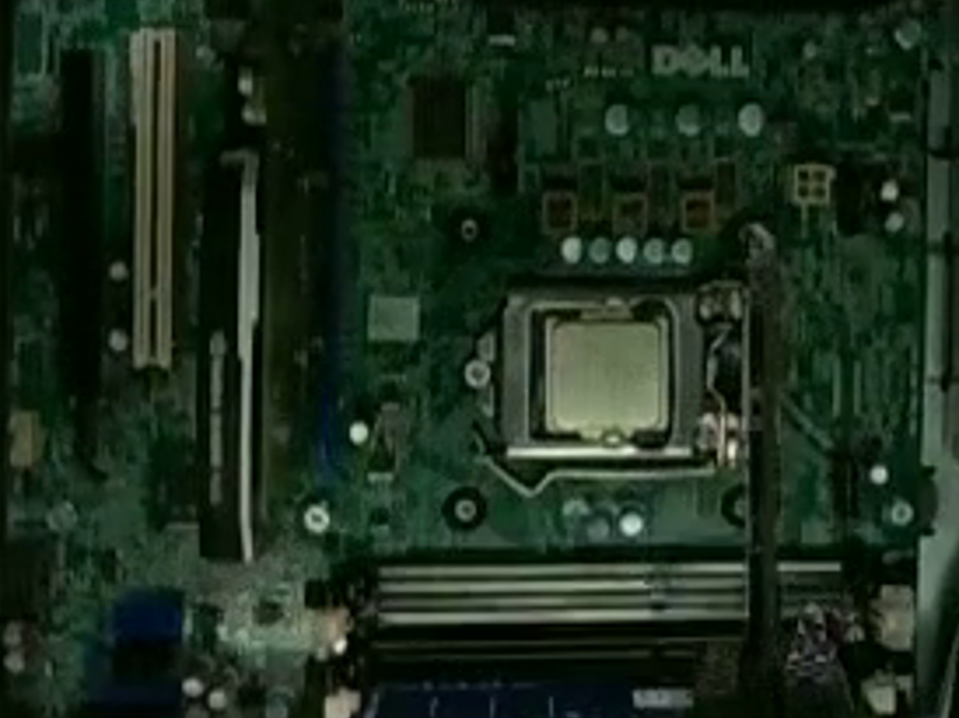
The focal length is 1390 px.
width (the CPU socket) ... 5.4 cm
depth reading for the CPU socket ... 37.2 cm
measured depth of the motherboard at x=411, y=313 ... 37.2 cm
